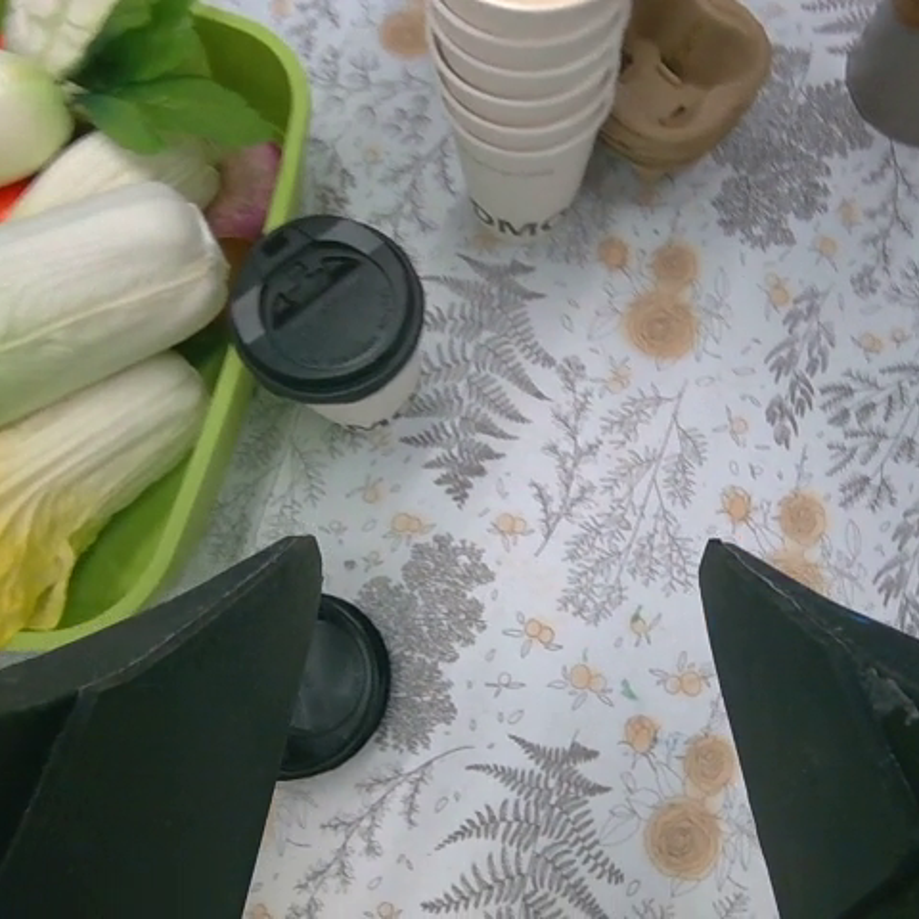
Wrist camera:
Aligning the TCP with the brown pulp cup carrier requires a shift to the right.
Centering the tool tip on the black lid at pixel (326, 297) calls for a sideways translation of 8.6 centimetres left.
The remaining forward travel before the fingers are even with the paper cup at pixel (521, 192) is 29.0 centimetres.
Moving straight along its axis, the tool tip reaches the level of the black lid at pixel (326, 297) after 19.2 centimetres.
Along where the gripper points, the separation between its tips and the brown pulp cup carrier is 39.1 centimetres.
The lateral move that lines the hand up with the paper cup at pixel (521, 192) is 0.2 centimetres right.
